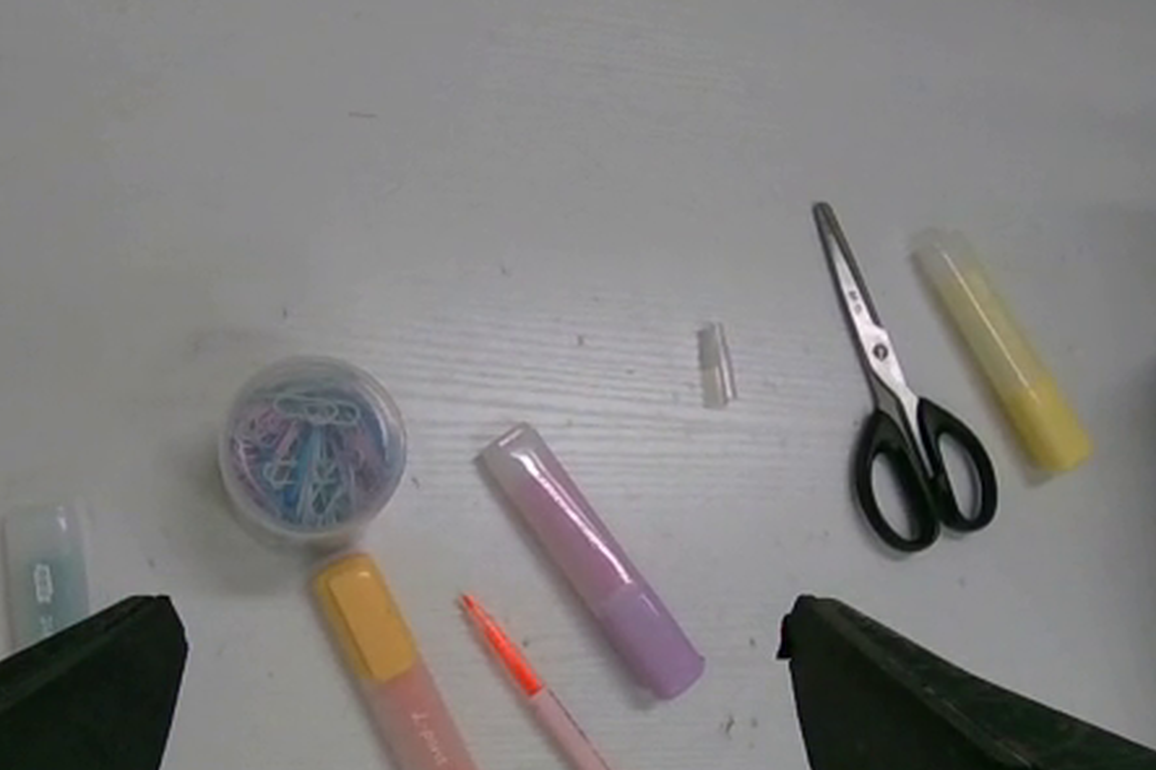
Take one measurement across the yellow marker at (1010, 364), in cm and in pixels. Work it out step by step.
True size ≈ 12.0 cm
Edges: (932, 232), (1072, 467)
Apparent size = √((1072 − 932)² + (467 − 232)²) = 274 px
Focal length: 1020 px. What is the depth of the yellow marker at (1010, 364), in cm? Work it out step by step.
Distance = focal length × true size ÷ apparent size = 1020 × 12.0 ÷ 274 = 44.7 cm
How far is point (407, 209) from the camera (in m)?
0.398
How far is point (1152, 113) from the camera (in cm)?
50.9
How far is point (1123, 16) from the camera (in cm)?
51.5
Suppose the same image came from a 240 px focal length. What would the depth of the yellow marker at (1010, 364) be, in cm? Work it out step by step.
Distance = focal length × true size ÷ apparent size = 240 × 12.0 ÷ 274 = 10.5 cm
